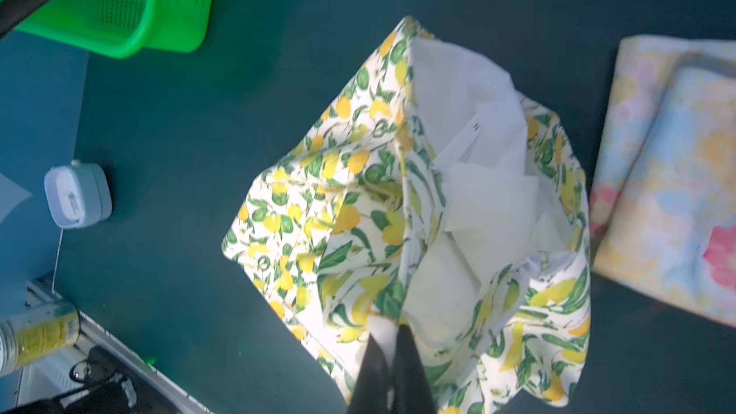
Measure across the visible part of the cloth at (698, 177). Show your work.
True size ≈ 19.0 cm
Edge pixels: (698, 41), (698, 314)
Size in pixels = 314 − 41 = 273 px
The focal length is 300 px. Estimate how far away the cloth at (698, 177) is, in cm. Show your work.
Depth = focal length × true size ÷ size in pixels = 300 × 19.0 ÷ 273 = 20.9 cm
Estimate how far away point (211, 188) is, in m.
0.419
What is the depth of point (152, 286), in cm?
46.4
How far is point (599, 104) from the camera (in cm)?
26.5
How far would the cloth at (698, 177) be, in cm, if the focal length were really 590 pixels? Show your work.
Depth = focal length × true size ÷ size in pixels = 590 × 19.0 ÷ 273 = 41.1 cm
